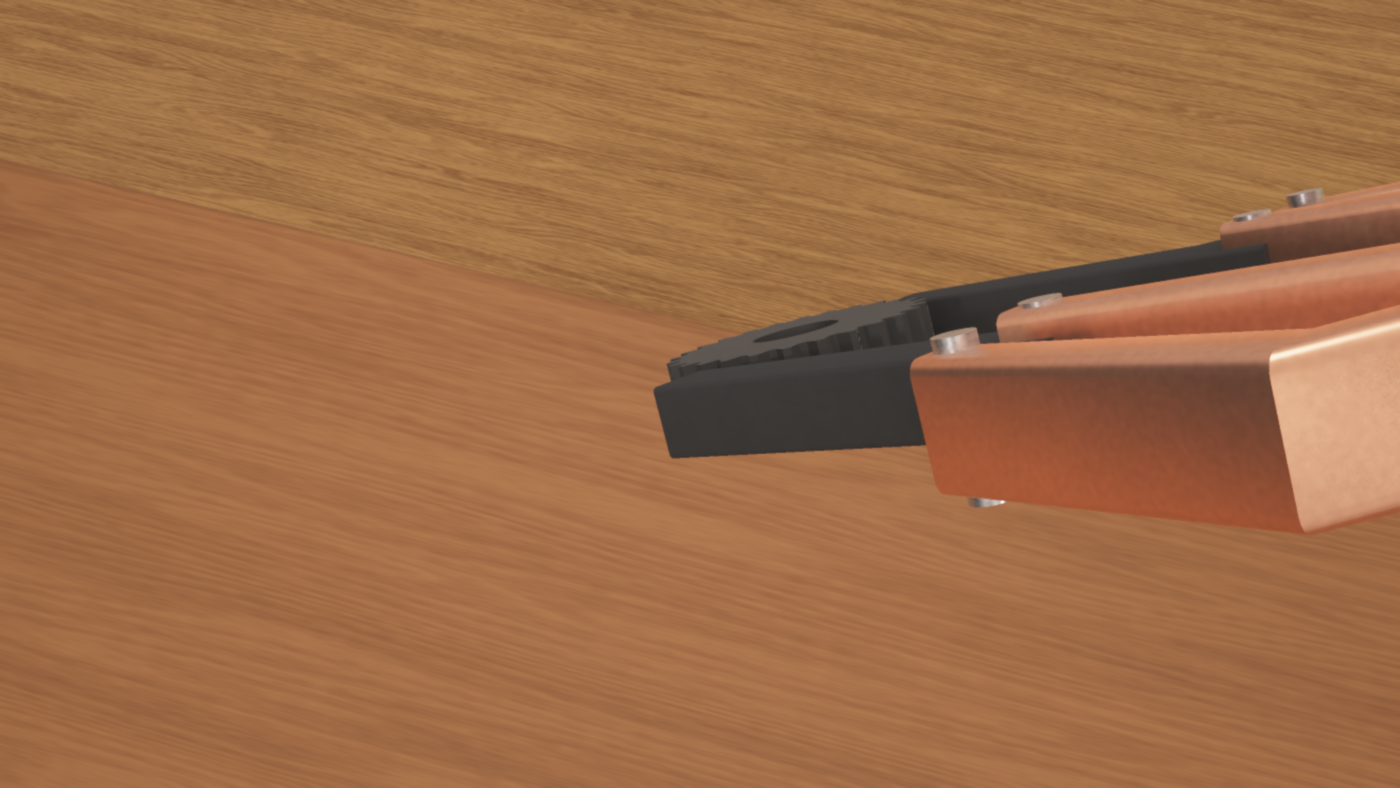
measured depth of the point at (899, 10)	68.2 inches.
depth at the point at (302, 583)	17.9 inches.
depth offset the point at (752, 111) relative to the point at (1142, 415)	61.2 inches.
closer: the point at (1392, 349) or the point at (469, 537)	The point at (1392, 349).
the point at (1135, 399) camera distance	4.5 inches.
